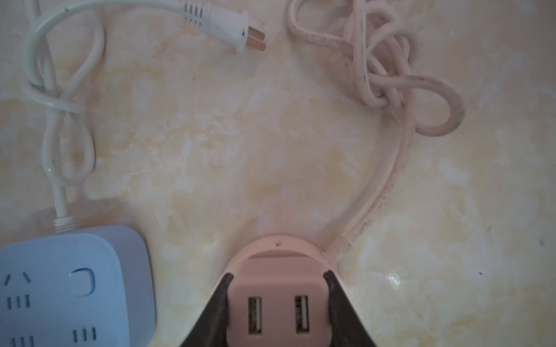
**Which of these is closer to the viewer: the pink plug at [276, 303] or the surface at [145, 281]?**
the pink plug at [276, 303]

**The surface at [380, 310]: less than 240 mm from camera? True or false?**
true

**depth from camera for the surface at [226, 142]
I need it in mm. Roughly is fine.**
155 mm

